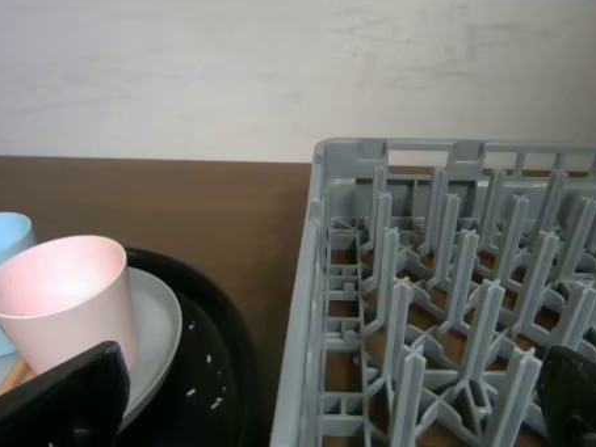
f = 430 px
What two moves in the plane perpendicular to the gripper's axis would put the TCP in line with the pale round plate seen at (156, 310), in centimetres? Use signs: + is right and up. (-13.7, -14.2)
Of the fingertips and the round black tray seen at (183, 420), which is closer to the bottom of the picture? the round black tray seen at (183, 420)
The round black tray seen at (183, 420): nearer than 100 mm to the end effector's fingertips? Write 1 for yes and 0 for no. 0
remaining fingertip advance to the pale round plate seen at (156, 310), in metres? 0.202
